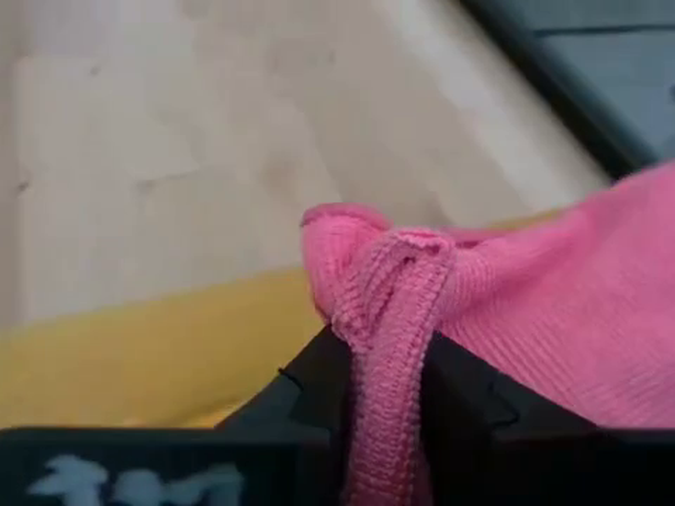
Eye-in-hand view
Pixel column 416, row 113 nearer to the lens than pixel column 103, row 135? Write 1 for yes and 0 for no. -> 0
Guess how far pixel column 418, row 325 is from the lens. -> Looks like 8.8cm.
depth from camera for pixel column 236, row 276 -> 18.8cm or so.
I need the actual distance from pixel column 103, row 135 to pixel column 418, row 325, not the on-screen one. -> It's about 19.5cm.
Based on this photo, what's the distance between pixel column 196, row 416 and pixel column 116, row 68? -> Approximately 19.4cm.
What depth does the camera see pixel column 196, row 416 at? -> 15.4cm or so.
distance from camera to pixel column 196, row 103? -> Roughly 24.0cm.
